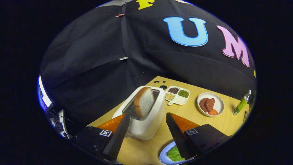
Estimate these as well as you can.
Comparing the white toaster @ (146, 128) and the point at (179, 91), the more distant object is the point at (179, 91).
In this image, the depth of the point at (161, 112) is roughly 0.252 m.
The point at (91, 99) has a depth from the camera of 0.585 m.
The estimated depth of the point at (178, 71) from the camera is 0.607 m.
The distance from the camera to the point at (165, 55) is 0.587 m.
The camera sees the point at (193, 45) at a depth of 0.389 m.
